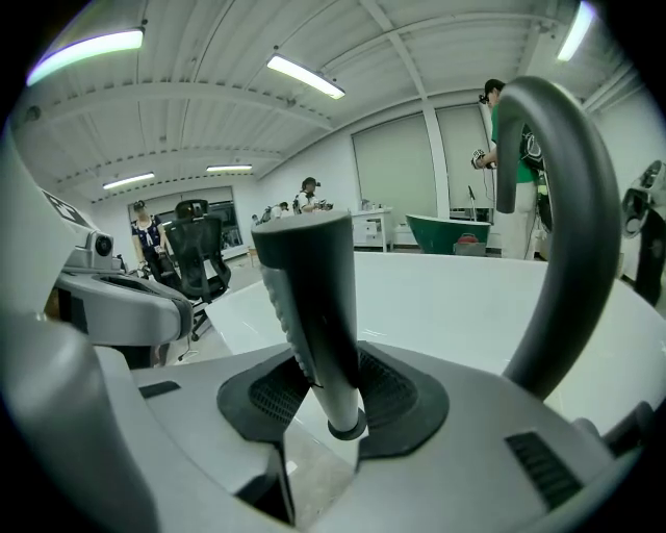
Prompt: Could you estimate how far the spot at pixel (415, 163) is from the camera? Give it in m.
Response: 2.3m

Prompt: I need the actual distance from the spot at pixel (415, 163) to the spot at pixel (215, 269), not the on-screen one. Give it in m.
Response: 3.3m

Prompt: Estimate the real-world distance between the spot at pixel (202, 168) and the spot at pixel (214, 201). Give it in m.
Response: 1.1m

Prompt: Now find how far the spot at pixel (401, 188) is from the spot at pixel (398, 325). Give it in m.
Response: 3.0m

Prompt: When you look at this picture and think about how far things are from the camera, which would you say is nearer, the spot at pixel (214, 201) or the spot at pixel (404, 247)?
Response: the spot at pixel (404, 247)

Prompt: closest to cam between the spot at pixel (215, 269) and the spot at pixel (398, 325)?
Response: the spot at pixel (398, 325)

